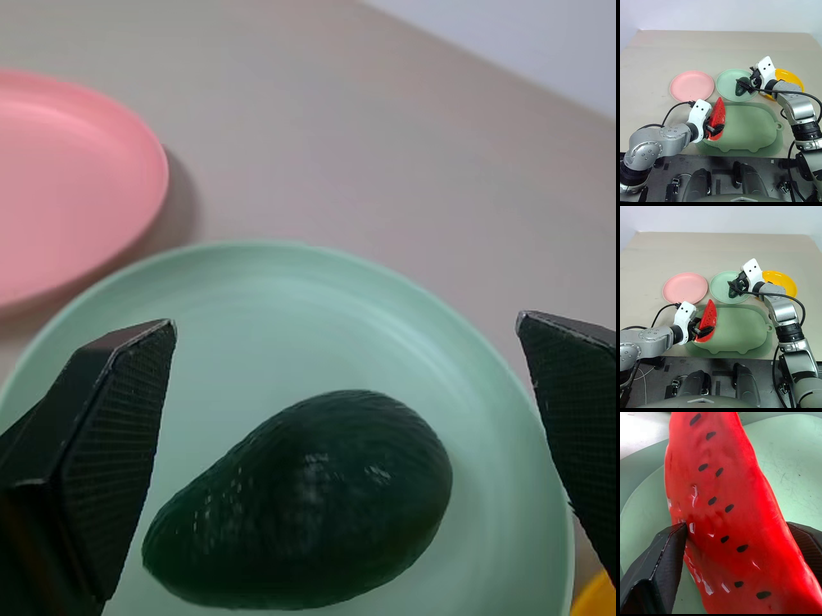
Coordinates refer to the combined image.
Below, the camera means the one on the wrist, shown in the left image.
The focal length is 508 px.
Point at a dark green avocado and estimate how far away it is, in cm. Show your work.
Location: (303, 513)
Edges: (241, 441), (367, 592)
Apparent span = √((367 - 241)² + (592 - 441)²) = 197 px
Real span ≈ 5.1 cm
Depth = focal length × real span / apparent span = 508 × 5.1 / 197 = 13.2 cm
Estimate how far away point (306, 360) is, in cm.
21.5
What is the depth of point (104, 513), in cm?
6.7
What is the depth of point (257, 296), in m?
0.229
